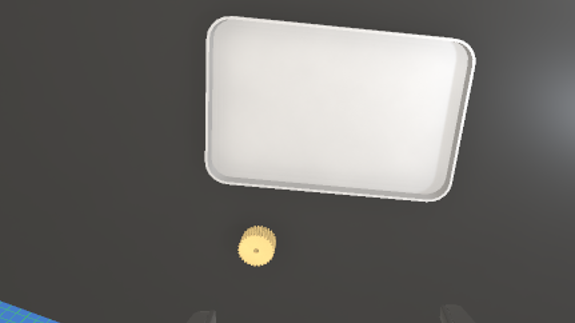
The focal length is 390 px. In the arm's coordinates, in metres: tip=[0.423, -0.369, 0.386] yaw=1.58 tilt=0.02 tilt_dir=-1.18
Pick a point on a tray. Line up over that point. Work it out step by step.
Tray: at (334, 108)
Going straight down, the gripper lands at: (329, 110)
Offset right in the picture ≈ 0.005 m
Offset up in the picture ≈ 0.002 m
Picture right, in the arm's axes = (cos(yaw), sin(yaw)) = (cos(1.58), sin(1.58)) = (-0.009, 1.000)
Picture up, in the arm's axes = (-sin(yaw), cos(yaw)) = (-1.000, -0.009)
Move = offset right × picture right + offset up × picture up = 0.005 × (-0.009, 1.000) + 0.002 × (-1.000, -0.009) = (-0.002, 0.005) m
Goal = tip + move = (0.423, -0.369) + (-0.002, 0.005) = (0.421, -0.364) m
Distance to move = √((-0.002)² + 0.005²) = 0.005 m
Lined up before moving (within 0.02 m)? 0.005 < 0.02, so yes
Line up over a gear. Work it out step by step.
Gear: at (256, 246)
Going straight down, the gripper lands at: (329, 110)
Offset right in the picture ≈ -0.089 m
Offset up in the picture ≈ -0.159 m
Picture right, in the arm's axes = (cos(yaw), sin(yaw)) = (cos(1.58), sin(1.58)) = (-0.009, 1.000)
Picture up, in the arm's axes = (-sin(yaw), cos(yaw)) = (-1.000, -0.009)
Move = offset right × picture right + offset up × picture up = -0.089 × (-0.009, 1.000) + (-0.159) × (-1.000, -0.009) = (0.160, -0.088) m
Goal = tip + move = (0.423, -0.369) + (0.160, -0.088) = (0.583, -0.457) m
Distance to move = √(0.160² + (-0.088)²) = 0.183 m
Lined up before moving (within 0.02 m)? 0.183 ≥ 0.02, so no
